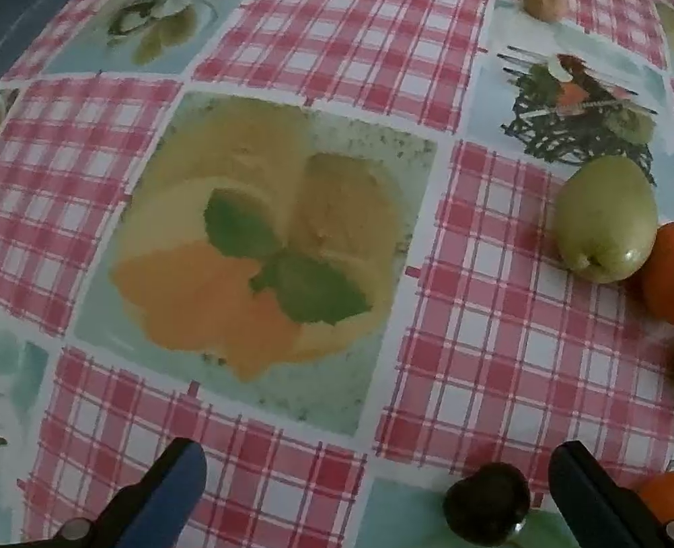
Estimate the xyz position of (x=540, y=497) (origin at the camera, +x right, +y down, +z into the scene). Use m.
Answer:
(0.070, 0.076, 0.115)

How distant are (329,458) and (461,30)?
0.206 meters

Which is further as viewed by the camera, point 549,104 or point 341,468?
point 549,104

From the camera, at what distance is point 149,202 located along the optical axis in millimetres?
154

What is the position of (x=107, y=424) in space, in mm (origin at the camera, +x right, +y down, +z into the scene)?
(-85, 52, 127)

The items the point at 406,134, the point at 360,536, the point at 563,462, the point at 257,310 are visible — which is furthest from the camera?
the point at 406,134

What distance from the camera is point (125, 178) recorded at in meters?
0.158

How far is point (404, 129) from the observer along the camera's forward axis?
16.0 cm

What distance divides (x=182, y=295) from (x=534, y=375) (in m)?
0.127

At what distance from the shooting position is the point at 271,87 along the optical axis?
0.169 meters

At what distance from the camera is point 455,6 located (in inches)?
7.38

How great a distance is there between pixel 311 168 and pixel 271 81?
53mm

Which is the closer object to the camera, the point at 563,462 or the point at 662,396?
the point at 563,462

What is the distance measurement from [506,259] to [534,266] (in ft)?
0.037

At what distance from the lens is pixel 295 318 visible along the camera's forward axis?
0.450 ft

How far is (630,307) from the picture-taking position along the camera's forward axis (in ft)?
0.442

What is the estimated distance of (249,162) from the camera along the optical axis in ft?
0.515

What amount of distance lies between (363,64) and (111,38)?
0.509 ft

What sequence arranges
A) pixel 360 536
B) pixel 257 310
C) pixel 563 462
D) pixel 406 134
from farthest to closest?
pixel 406 134
pixel 257 310
pixel 360 536
pixel 563 462

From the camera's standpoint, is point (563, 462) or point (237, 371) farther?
point (237, 371)

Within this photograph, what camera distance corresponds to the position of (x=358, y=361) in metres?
0.132

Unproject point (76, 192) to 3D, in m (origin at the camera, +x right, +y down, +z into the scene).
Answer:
(-0.118, -0.040, 0.158)

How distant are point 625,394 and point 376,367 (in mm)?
98
